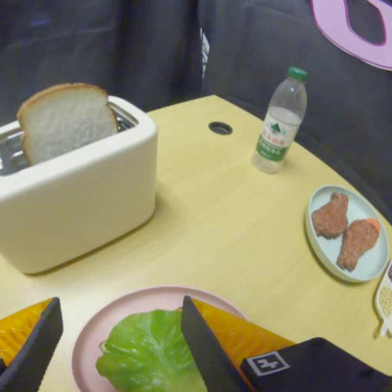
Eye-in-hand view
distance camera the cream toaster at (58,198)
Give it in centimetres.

19.1 centimetres

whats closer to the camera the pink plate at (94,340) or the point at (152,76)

the pink plate at (94,340)

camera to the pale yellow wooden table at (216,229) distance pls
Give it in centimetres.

36.2 centimetres

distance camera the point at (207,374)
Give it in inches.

3.4 inches

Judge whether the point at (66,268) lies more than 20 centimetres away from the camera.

yes

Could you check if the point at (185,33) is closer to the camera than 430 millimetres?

no

